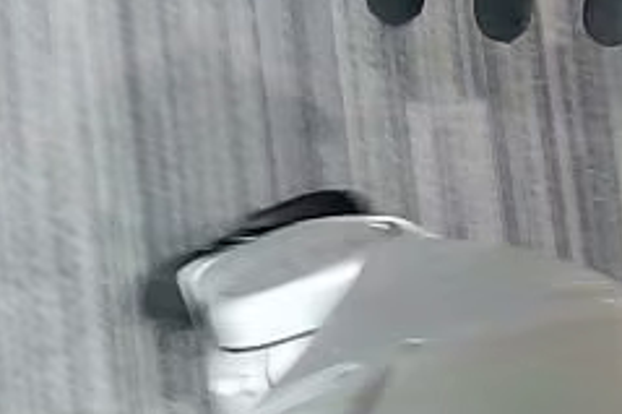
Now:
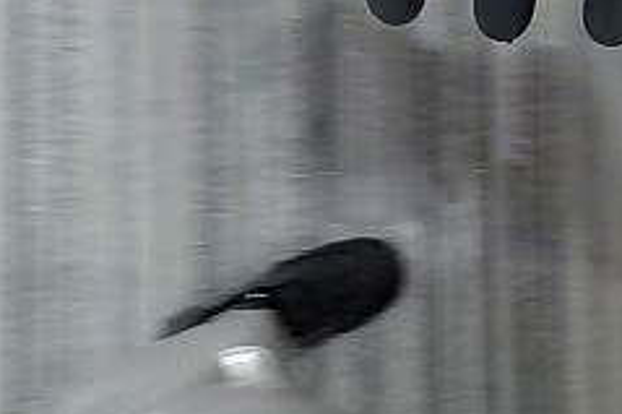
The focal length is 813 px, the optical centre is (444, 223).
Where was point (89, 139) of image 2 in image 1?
[191, 23]
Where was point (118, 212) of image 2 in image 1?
[224, 89]
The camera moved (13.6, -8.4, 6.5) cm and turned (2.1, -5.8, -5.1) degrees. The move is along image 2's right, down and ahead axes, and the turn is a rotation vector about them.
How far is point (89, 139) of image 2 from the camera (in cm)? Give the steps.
Match in image 1: (191, 23)
Lens distortion: small
Corrected for the turn = (191, 23) rotated by (-2.1, 5.8, 5.1) degrees = (297, 41)
Disparity in x = 297 - 89 = 208 px
Pixels from centre = 297 - 444 = -147 px
Depth = (focal length × move right - pixels from centre × move ahead) / disparity = (813 × 13.6 - (-147) × 6.5) / 208 = (11056.8 - (-955.5)) / 208 = 12012.3 / 208 = 57.8 cm
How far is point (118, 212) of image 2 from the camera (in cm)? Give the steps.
Match in image 1: (224, 89)
Lens distortion: small
Corrected for the turn = (224, 89) rotated by (-2.1, 5.8, 5.1) degrees = (322, 107)
Disparity in x = 322 - 118 = 204 px
Pixels from centre = 322 - 444 = -122 px
Depth = (focal length × move right - pixels from centre × move ahead) / disparity = (813 × 13.6 - (-122) × 6.5) / 204 = (11056.8 - (-793)) / 204 = 11849.8 / 204 = 58.1 cm
